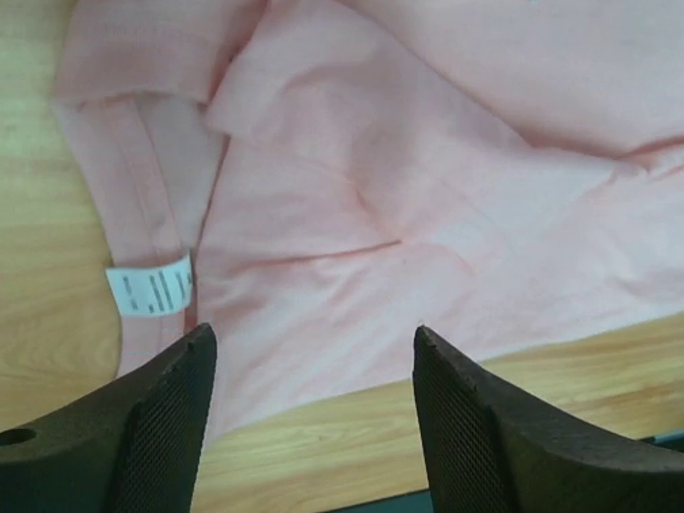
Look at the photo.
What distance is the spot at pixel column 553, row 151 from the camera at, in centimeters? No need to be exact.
27

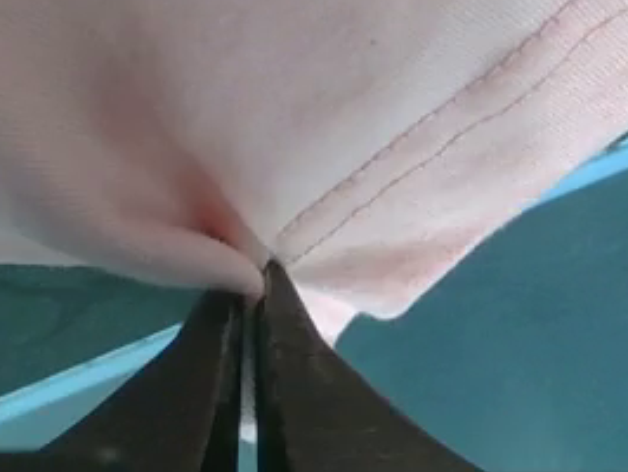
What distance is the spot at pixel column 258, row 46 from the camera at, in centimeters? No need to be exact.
11

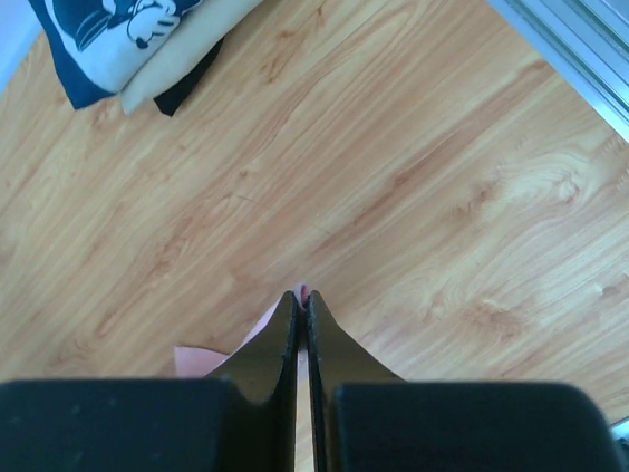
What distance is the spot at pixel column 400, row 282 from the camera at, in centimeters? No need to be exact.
39

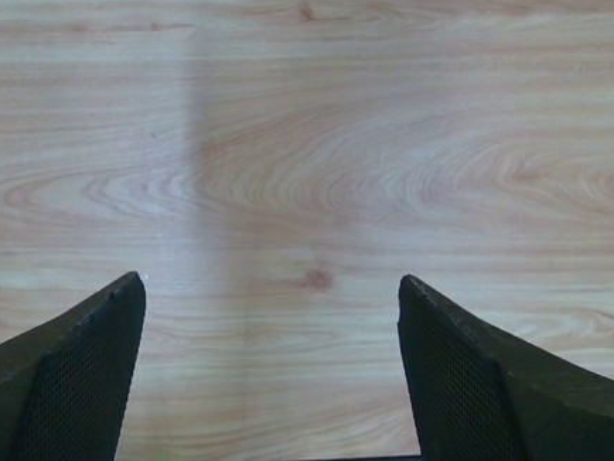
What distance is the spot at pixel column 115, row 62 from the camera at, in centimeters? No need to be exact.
27

